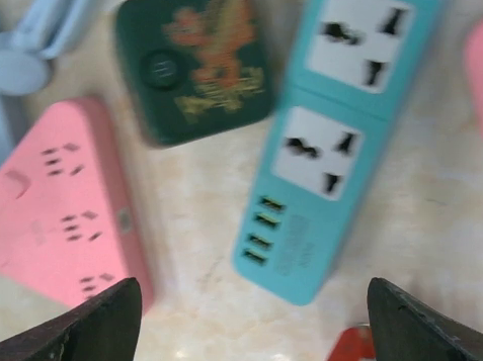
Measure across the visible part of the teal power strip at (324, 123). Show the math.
Physical size ≈ 4.9 cm
Endpoints: (280, 106), (385, 148)
Size in pixels = sqrt((385 - 280)^2 + (148 - 106)^2) = 113 px
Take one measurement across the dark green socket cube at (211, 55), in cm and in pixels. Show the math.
Physical size ≈ 5.7 cm
Endpoints: (126, 79), (263, 41)
Size in pixels = sqrt((263 - 126)^2 + (79 - 41)^2) = 142 px
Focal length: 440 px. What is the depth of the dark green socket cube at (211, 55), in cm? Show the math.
Depth = focal length * physical size / size in pixels = 440 * 5.7 / 142 = 17.7 cm
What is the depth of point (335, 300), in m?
0.25
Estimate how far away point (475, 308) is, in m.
0.22
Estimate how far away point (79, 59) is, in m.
0.27
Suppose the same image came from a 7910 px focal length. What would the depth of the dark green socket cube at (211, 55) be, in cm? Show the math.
Depth = focal length * physical size / size in pixels = 7910 * 5.7 / 142 = 317.5 cm
